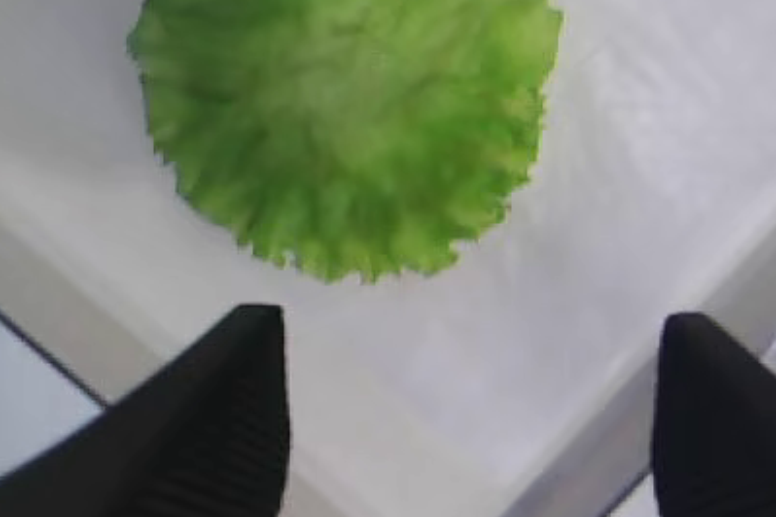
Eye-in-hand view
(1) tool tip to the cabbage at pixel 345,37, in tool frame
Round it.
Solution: Left: 4 cm, up: 0 cm, forward: 15 cm.
